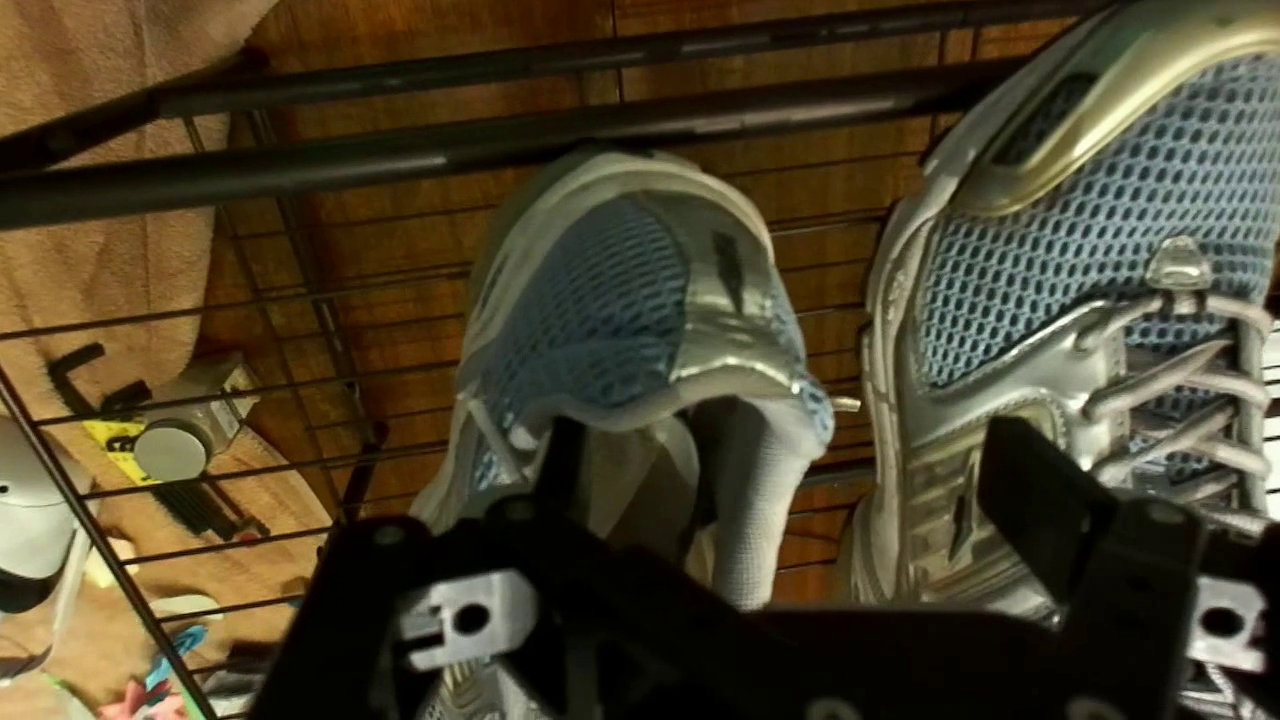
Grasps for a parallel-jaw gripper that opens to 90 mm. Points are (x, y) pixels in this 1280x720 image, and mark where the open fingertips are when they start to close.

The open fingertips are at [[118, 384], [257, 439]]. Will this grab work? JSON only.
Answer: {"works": true}

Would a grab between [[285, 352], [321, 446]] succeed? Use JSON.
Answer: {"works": false, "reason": "off_balance"}

